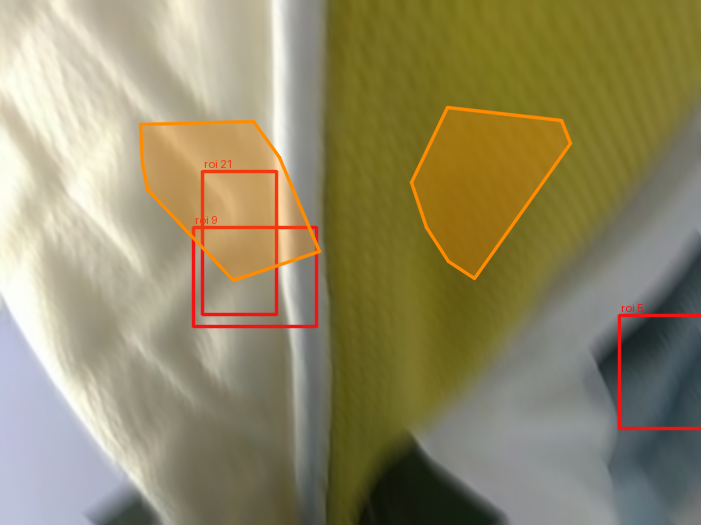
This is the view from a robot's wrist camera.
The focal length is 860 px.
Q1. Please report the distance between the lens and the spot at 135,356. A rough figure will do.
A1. 3 inches

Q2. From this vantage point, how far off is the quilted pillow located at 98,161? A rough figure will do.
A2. 3 inches

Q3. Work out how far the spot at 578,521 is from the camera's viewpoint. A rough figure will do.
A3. 7 inches

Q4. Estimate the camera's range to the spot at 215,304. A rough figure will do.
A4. 3 inches

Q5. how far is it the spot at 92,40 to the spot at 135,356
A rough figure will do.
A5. 1 inch

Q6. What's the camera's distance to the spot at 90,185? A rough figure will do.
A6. 3 inches

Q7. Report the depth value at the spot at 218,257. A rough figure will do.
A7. 3 inches

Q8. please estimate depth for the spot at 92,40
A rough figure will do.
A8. 3 inches

